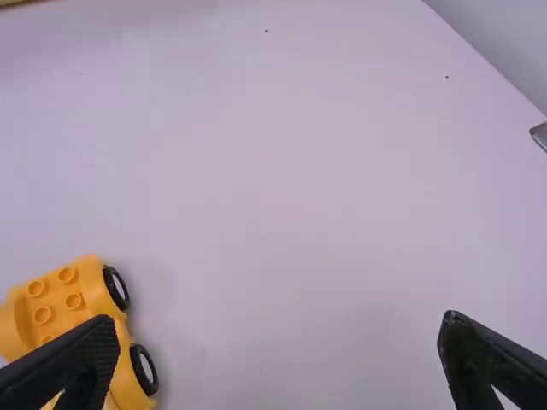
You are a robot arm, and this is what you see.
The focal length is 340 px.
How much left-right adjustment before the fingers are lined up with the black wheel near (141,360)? 2.8 inches left
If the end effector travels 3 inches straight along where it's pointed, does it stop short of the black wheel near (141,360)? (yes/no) no
